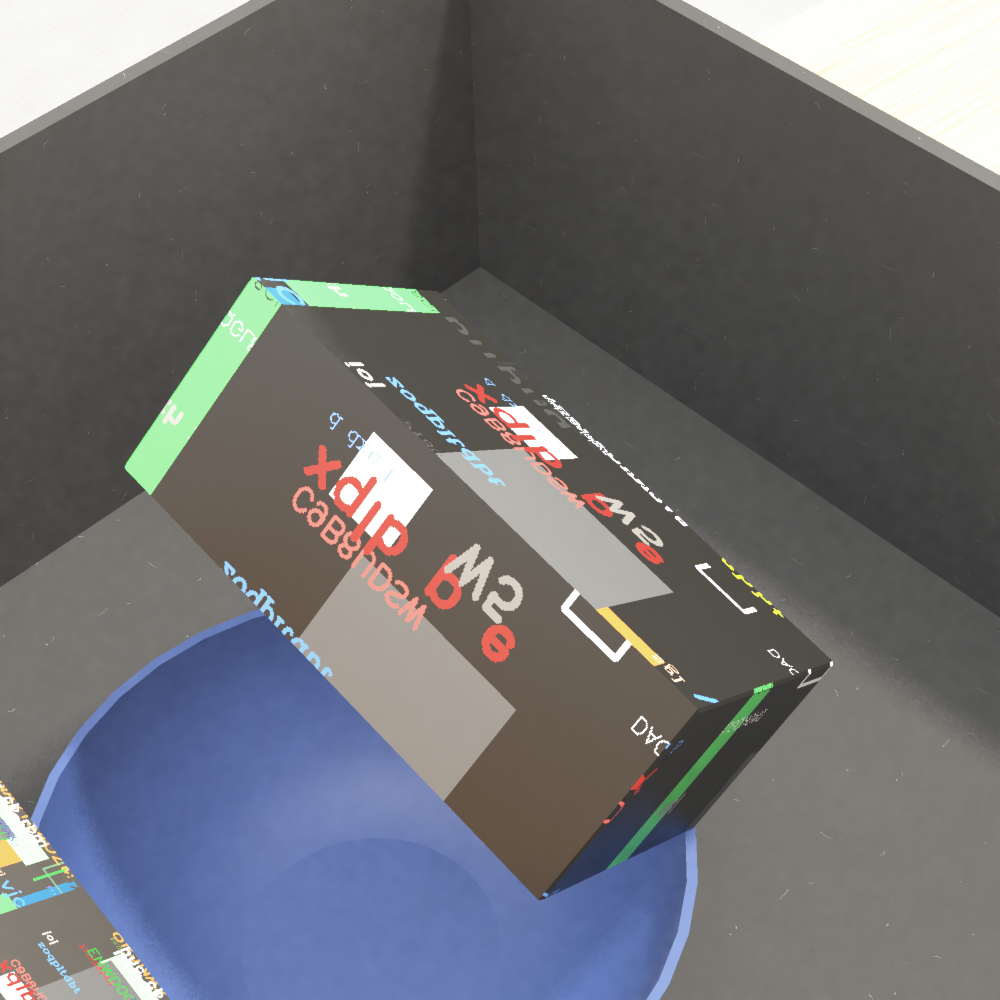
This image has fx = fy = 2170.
Prompt: Looking at this photo, what's the depth of the box at (473,573)? Answer in millimetres. Digits only.
Response: 529

Prompt: distance camera the surface at (108,593)
Answer in millimetres. Digits only.
Response: 745

Prompt: What is the distance between the camera and the surface at (762,174)? Answer in millimetres. Digits only.
Response: 694

Prompt: does the surface at (692,974) exceed 1200 mm in distance from the camera
Response: no

Prompt: How far does the surface at (59,555) sit from the box at (473,573)? Answer in millimetres. Digits only.
Response: 272

